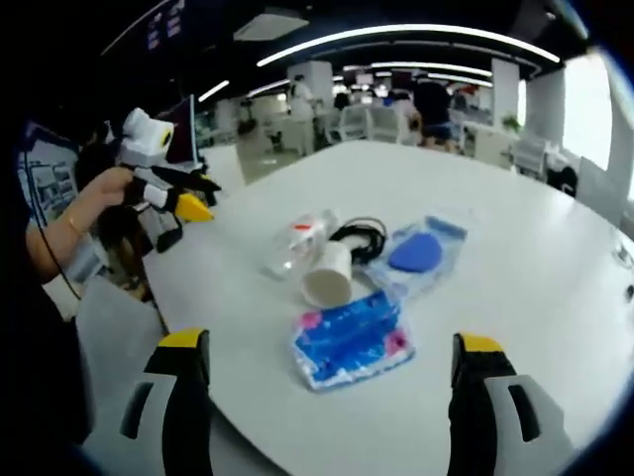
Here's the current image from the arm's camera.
<question>Estimate the distance from the camera to the point at (231, 112). Report lengths in m.</question>
<answer>4.31 m or so.</answer>
<question>Now determine: the point at (281, 64) or the point at (430, 341), which is farther from the camera?</question>
<answer>The point at (281, 64) is further away.</answer>
<question>what depth is the point at (492, 163) at
Report lengths in m.</question>
<answer>The depth is 2.12 m.</answer>
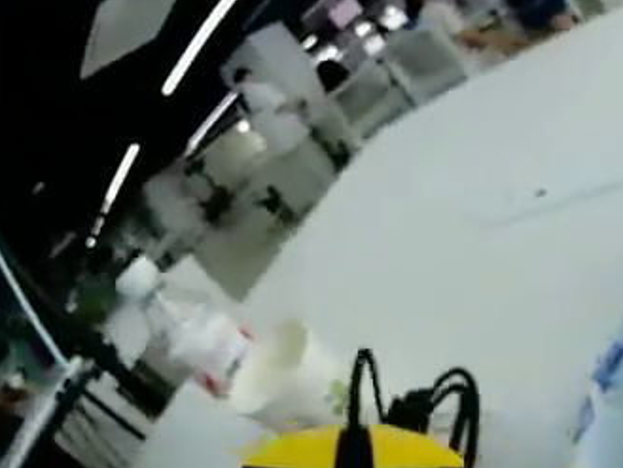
<question>Estimate the distance from the camera to the point at (472, 36). Report lengths in m.</question>
<answer>2.10 m or so.</answer>
<question>Now determine: the point at (44, 256) or the point at (392, 154), which is farther from the camera?</question>
<answer>The point at (44, 256) is further away.</answer>
<question>what depth is the point at (214, 10) at
Report lengths in m.</question>
<answer>The depth is 3.88 m.</answer>
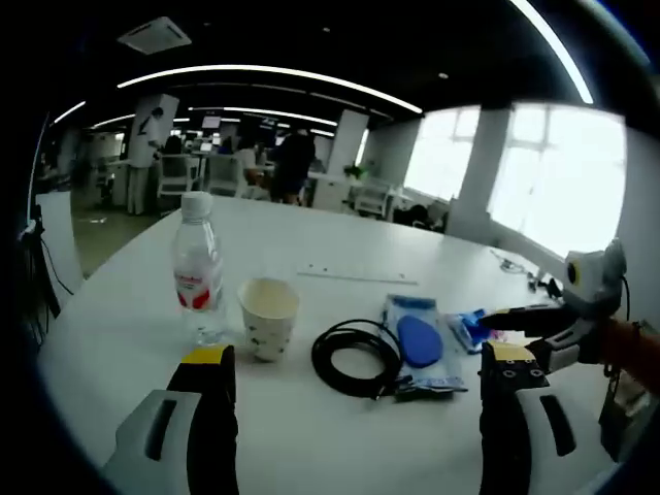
<question>Estimate the distance from the camera to the point at (289, 196). Report lengths in m.</question>
<answer>2.51 m or so.</answer>
<question>Now determine: the point at (213, 279) or the point at (463, 400), which is farther from the camera?</question>
<answer>The point at (463, 400) is further away.</answer>
<question>what depth is the point at (384, 143) at
Report lengths in m.</question>
<answer>The depth is 5.30 m.</answer>
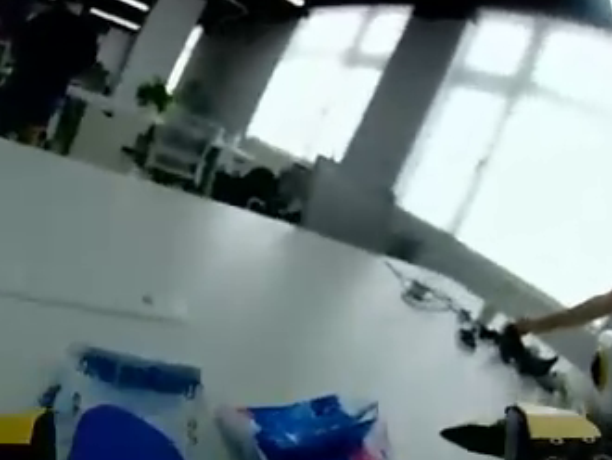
<question>Estimate the distance from the camera to the point at (384, 115). Report lengths in m.</question>
<answer>2.98 m or so.</answer>
<question>Now determine: the point at (175, 58) or the point at (301, 344), which is farther from the camera?</question>
<answer>The point at (175, 58) is further away.</answer>
<question>what depth is the point at (323, 49) at
Report lengths in m.</question>
<answer>The depth is 3.78 m.</answer>
